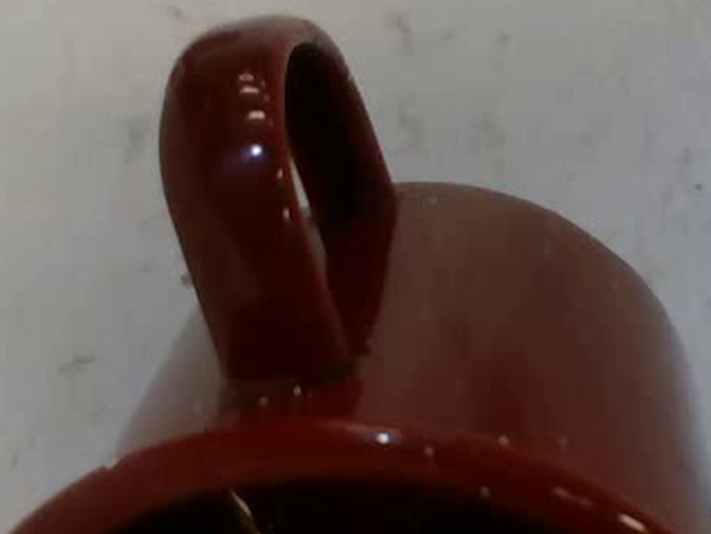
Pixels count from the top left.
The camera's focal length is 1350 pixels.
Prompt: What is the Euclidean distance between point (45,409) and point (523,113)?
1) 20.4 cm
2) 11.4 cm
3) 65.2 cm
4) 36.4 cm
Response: 2

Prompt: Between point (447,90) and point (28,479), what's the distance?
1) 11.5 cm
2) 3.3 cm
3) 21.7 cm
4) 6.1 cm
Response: 1

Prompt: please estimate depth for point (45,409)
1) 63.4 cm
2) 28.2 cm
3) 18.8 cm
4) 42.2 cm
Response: 2

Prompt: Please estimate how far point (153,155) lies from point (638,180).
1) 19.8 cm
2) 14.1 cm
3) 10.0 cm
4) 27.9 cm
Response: 3

